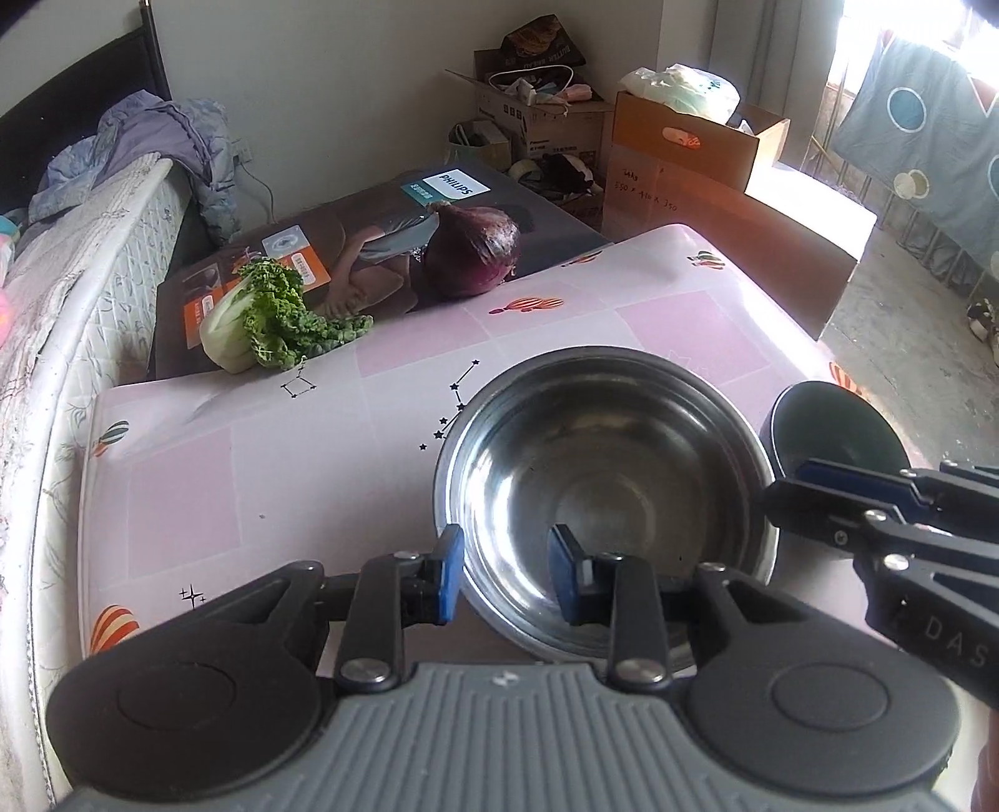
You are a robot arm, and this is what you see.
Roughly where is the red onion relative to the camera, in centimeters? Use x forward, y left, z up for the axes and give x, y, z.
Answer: (39.8, 2.6, 15.9)
